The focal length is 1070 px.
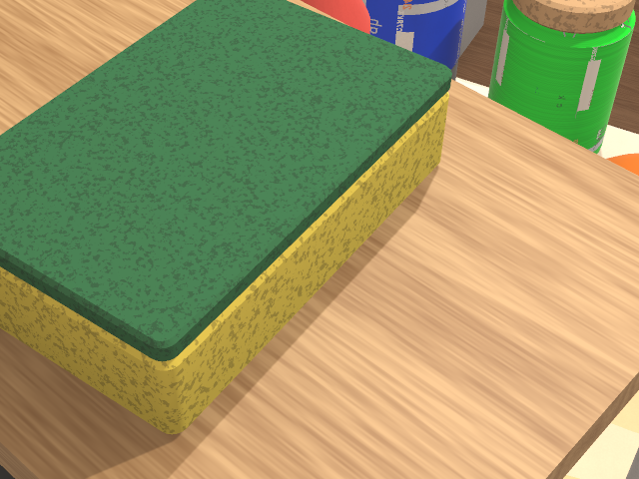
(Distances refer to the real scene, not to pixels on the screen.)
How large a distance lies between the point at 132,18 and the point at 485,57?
1.749 m

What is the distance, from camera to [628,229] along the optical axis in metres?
0.278

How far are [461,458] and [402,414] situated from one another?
1.6 centimetres

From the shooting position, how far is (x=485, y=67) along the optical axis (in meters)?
2.004

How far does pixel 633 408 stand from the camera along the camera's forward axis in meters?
0.479

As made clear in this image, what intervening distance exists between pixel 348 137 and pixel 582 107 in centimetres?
33.1

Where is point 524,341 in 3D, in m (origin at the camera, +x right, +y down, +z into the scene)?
(0.048, 0.024, 0.250)

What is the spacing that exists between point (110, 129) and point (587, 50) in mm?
337

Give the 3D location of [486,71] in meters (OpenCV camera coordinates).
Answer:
(0.313, -0.314, 1.995)

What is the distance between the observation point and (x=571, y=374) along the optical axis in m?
0.244

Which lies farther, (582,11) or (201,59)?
(582,11)

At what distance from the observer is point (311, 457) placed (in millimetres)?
226

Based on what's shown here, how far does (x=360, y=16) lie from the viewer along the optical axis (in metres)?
0.459

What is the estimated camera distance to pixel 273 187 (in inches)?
9.40

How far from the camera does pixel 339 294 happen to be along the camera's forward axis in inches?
10.21

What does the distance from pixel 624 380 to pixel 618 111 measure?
176.0 centimetres

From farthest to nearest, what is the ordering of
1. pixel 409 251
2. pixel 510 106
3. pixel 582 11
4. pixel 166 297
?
1. pixel 510 106
2. pixel 582 11
3. pixel 409 251
4. pixel 166 297

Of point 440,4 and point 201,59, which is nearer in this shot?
point 201,59

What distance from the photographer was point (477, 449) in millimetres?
229

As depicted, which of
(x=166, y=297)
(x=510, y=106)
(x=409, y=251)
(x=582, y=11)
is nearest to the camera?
(x=166, y=297)

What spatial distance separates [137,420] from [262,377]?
0.096ft

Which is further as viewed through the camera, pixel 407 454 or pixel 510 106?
pixel 510 106

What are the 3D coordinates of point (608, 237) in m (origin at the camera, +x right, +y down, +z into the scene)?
(0.075, -0.001, 0.276)
